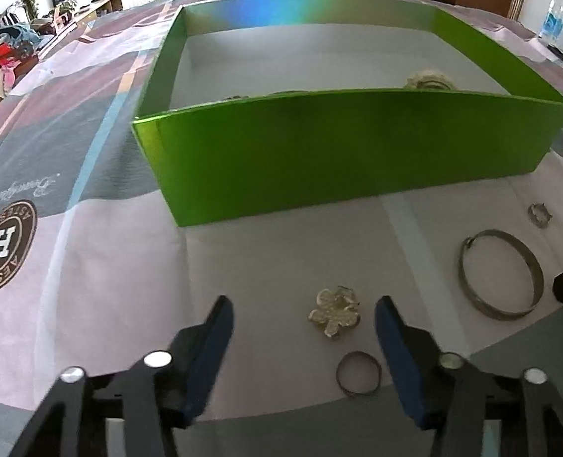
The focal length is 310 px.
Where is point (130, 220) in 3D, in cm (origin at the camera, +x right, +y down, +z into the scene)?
(-9.2, -0.5, 17.0)

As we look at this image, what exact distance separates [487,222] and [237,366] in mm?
169

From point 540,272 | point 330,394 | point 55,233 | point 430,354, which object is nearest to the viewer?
point 430,354

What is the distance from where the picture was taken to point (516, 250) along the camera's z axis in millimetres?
151

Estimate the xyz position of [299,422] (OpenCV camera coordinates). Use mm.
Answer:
(6, 81, 109)

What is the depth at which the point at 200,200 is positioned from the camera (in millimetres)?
150

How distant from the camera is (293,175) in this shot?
0.148 m

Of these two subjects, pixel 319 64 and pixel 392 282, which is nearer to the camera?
pixel 392 282

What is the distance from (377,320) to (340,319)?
2.7cm

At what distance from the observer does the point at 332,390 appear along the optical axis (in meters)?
0.116

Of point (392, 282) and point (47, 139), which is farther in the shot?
point (47, 139)

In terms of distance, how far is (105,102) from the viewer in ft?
0.841

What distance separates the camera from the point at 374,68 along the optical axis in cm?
27.1

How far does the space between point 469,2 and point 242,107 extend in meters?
3.548

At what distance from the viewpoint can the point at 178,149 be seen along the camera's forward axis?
0.120 m

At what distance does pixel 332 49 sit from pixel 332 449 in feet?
1.105

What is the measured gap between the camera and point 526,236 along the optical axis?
0.157m
